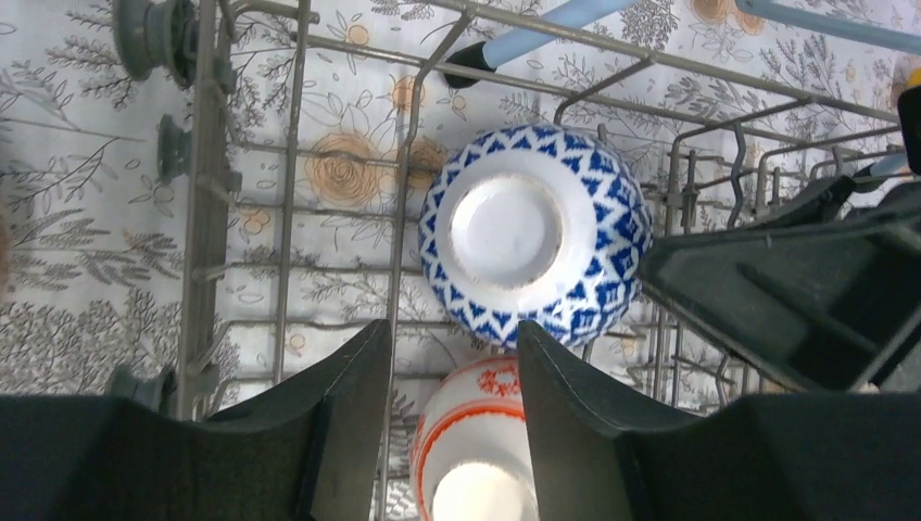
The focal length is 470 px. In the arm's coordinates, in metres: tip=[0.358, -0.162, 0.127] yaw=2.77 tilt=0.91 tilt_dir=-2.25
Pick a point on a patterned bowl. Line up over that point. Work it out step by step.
Patterned bowl: at (535, 225)
Going straight down, the gripper lands at: (381, 295)
Offset right in the image ≈ 0.043 m
Offset up in the image ≈ 0.034 m
Image right, in the arm's axes = (cos(yaw), sin(yaw)) = (cos(2.77), sin(2.77)) = (-0.932, 0.363)
Image up, in the arm's axes = (-sin(yaw), cos(yaw)) = (-0.363, -0.932)
Move = offset right × image right + offset up × image up = 0.043 × (-0.932, 0.363) + 0.034 × (-0.363, -0.932) = (-0.052, -0.016) m
Target = tip + move = (0.358, -0.162) + (-0.052, -0.016) = (0.306, -0.178) m
Length of the move = √((-0.052)² + (-0.016)²) = 0.054 m
Lined up before the move (within 0.02 m)? 0.054 ≥ 0.02, so no
